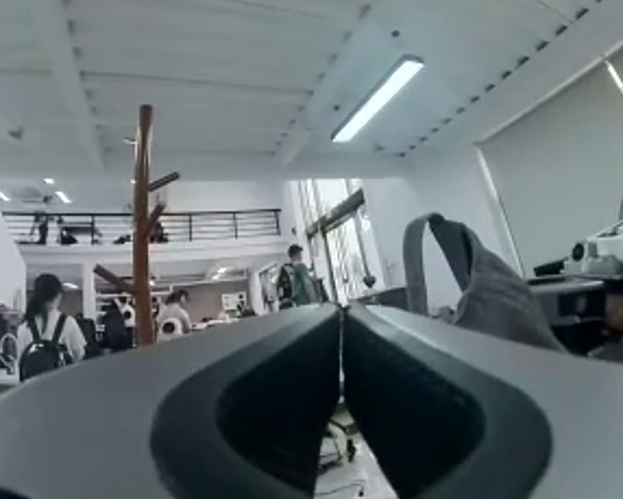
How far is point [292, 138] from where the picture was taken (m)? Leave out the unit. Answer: 3.226
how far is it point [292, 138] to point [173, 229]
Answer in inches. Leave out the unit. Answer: 131.0
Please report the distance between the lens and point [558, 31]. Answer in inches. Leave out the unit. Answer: 81.8
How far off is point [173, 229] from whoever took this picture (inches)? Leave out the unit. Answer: 219.7
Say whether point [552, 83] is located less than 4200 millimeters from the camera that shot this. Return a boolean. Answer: true
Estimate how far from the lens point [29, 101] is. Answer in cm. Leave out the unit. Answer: 202.4
